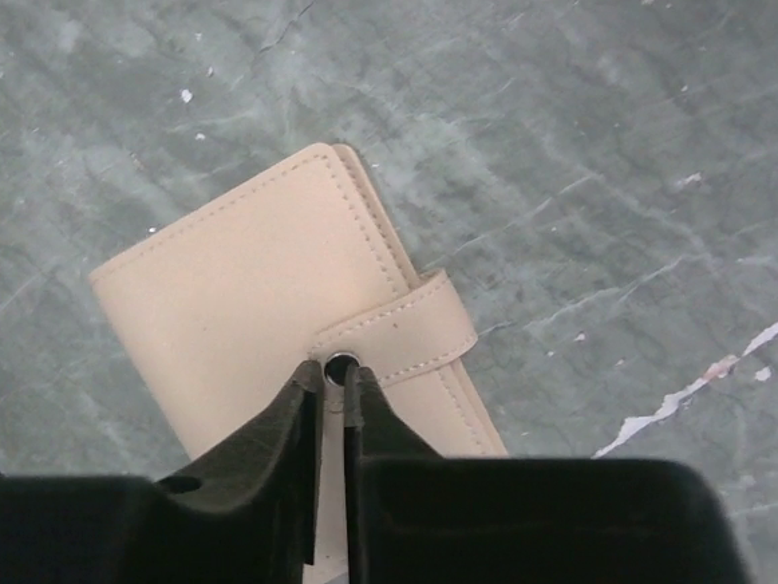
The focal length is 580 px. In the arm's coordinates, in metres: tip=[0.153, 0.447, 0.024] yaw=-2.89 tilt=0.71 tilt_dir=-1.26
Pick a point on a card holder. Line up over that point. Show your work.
Card holder: at (272, 283)
Spot straight below the gripper: (342, 364)
Offset right in the image ≈ -0.019 m
Offset up in the image ≈ 0.022 m
Image right, in the arm's axes = (cos(yaw), sin(yaw)) = (cos(-2.89), sin(-2.89)) = (-0.969, -0.249)
Image up, in the arm's axes = (-sin(yaw), cos(yaw)) = (0.249, -0.969)
Move = offset right × image right + offset up × image up = -0.019 × (-0.969, -0.249) + 0.022 × (0.249, -0.969) = (0.024, -0.017) m
Goal = tip + move = (0.153, 0.447) + (0.024, -0.017) = (0.177, 0.430) m
Length of the move = √(0.024² + (-0.017)²) = 0.029 m
Lined up before moving (within 0.02 m)? 0.029 ≥ 0.02, so no
